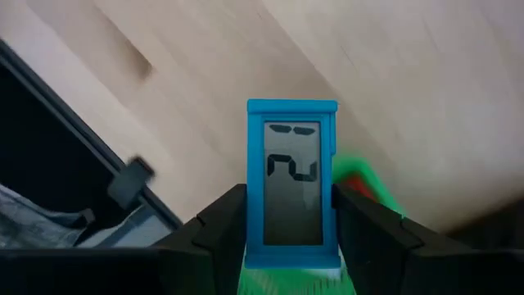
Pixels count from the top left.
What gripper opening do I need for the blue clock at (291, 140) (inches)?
1.2
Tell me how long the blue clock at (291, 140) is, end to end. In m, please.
0.062
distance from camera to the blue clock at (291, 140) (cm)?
10.2
